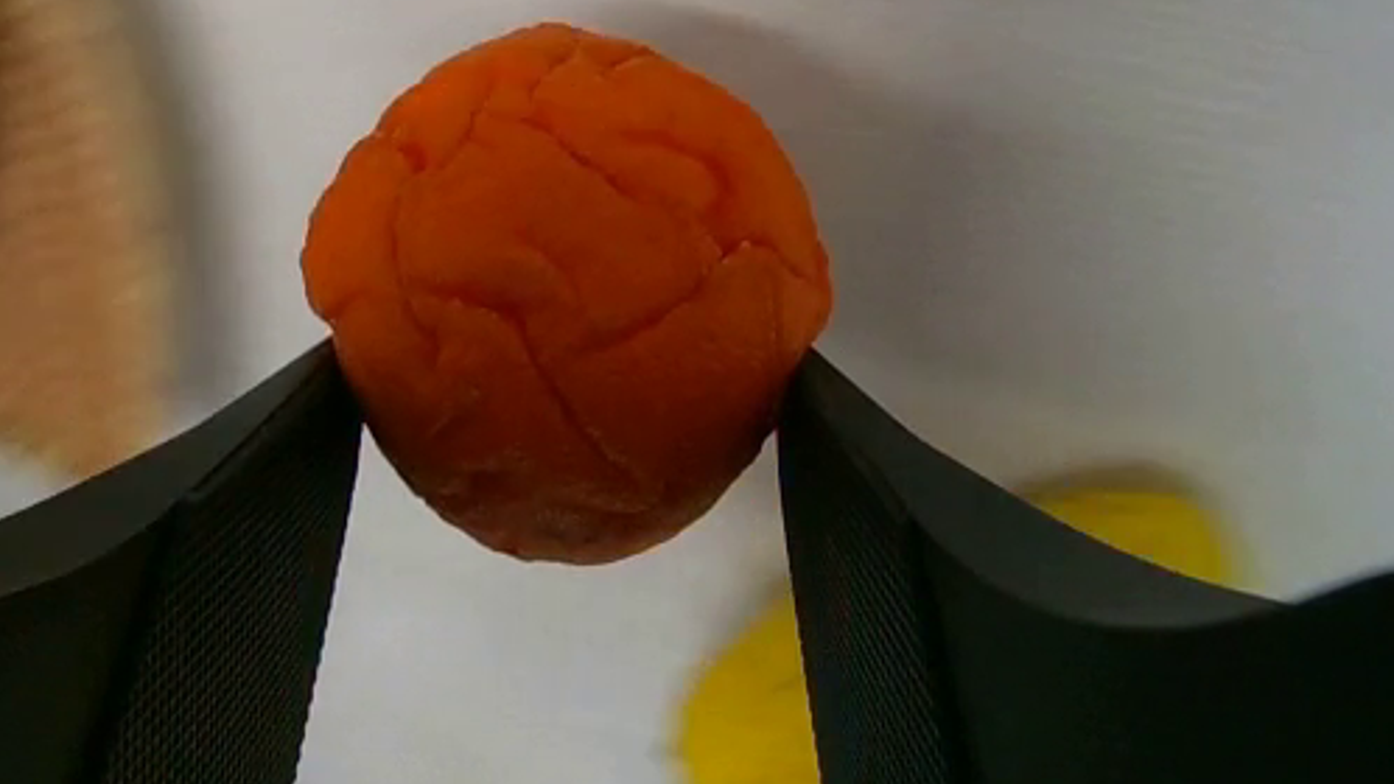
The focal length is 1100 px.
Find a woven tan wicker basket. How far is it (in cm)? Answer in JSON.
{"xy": [34, 351], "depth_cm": 26.6}
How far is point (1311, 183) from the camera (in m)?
0.169
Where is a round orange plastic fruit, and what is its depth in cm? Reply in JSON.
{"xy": [569, 261], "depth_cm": 11.4}
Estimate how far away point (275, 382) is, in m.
0.123
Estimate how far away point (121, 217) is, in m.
0.244
